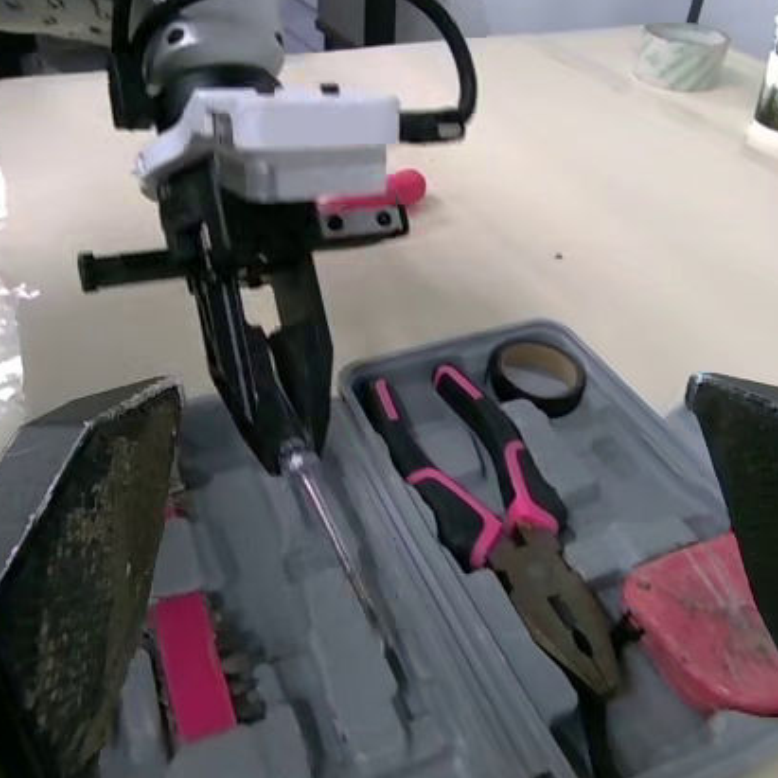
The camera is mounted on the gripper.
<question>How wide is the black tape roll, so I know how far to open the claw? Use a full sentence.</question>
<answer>The real-world width of the black tape roll is close to 1.7 in.</answer>
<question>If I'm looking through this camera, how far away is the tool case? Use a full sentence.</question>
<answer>The distance between the lens and the tool case is 8.1 in.</answer>
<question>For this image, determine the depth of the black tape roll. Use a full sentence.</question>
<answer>The z-distance from the camera to the black tape roll is 13.1 in.</answer>
